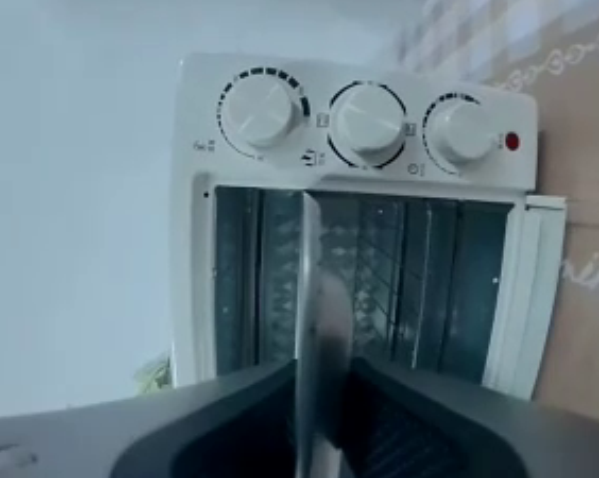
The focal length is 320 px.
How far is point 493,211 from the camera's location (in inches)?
8.90

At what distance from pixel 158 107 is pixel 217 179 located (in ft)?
1.50

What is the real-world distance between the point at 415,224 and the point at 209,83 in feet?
0.94

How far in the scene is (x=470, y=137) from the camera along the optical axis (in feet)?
0.55

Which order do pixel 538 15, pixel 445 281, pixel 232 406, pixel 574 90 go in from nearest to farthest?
pixel 232 406 < pixel 574 90 < pixel 538 15 < pixel 445 281

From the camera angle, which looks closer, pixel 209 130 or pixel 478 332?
pixel 209 130

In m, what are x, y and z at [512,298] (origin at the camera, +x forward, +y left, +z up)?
(0.206, -0.155, -0.047)

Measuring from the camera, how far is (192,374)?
20.0 cm

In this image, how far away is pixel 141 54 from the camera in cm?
51.4

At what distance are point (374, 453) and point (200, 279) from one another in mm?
139

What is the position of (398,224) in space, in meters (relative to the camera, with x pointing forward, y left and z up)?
(0.409, -0.130, 0.019)

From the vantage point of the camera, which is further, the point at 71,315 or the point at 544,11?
the point at 71,315

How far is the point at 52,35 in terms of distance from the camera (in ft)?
1.62

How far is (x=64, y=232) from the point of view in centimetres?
57.4

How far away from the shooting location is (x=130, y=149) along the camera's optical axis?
1.802 ft

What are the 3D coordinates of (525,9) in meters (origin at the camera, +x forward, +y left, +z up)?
(0.197, -0.195, 0.198)

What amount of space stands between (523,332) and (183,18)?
68.2 centimetres

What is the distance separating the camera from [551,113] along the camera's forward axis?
189 mm

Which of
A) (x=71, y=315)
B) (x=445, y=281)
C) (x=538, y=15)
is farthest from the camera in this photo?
(x=71, y=315)

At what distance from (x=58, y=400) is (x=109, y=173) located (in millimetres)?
564

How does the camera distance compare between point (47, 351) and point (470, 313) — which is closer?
point (470, 313)

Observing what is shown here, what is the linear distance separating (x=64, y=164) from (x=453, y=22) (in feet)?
2.31

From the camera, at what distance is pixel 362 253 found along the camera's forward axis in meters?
0.45
